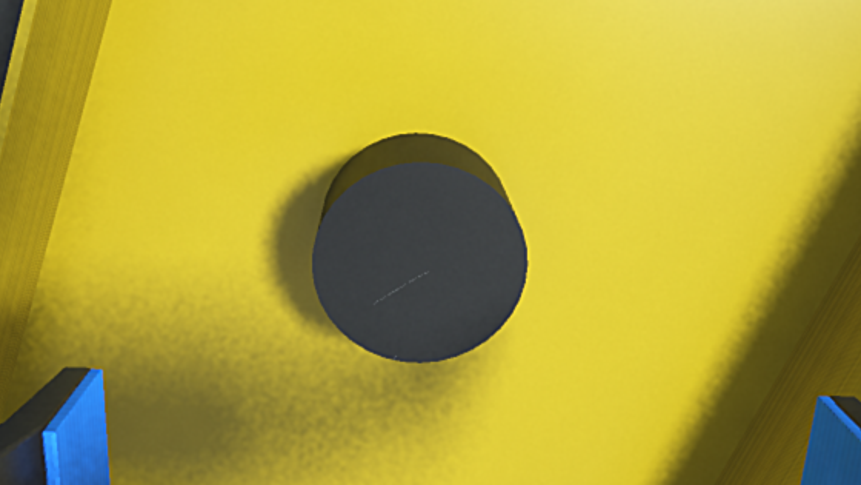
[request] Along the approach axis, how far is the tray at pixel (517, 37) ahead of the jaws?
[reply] 88 millimeters
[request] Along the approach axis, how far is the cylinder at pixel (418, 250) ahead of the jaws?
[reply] 63 millimeters
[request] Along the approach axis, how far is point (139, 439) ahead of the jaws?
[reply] 90 millimeters
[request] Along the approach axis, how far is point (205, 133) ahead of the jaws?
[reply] 88 millimeters
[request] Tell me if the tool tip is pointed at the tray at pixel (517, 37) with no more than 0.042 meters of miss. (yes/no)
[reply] no
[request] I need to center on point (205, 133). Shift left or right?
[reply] left
